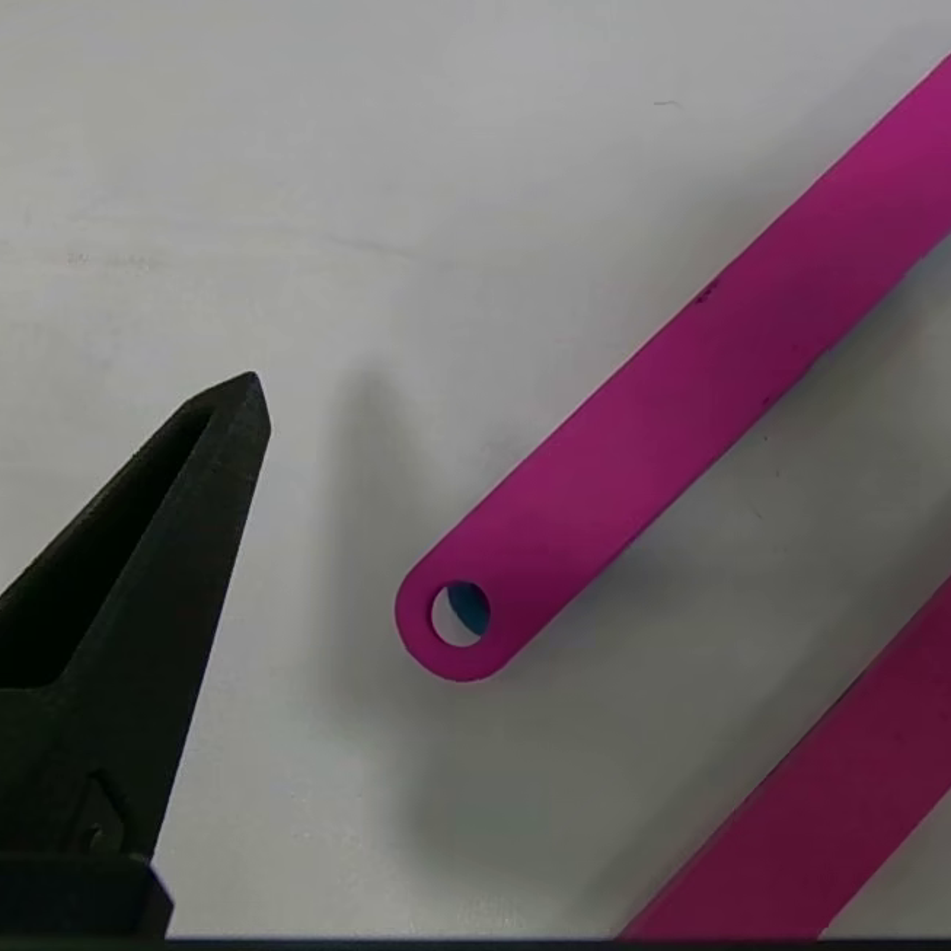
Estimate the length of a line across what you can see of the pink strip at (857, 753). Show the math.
Physical size: about 1.9 cm
Endpoints: (820, 719), (925, 816)
Size in the image = sqrt((925 - 820)^2 + (816 - 719)^2) = 143 px
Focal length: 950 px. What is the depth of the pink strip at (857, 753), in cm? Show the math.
Distance = focal length * physical size / size in the image = 950 * 1.9 / 143 = 12.6 cm
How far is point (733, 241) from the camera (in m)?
0.156
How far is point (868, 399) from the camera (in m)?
0.149
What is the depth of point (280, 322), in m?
0.161
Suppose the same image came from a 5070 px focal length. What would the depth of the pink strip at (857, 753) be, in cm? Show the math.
Distance = focal length * physical size / size in the image = 5070 * 1.9 / 143 = 67.4 cm
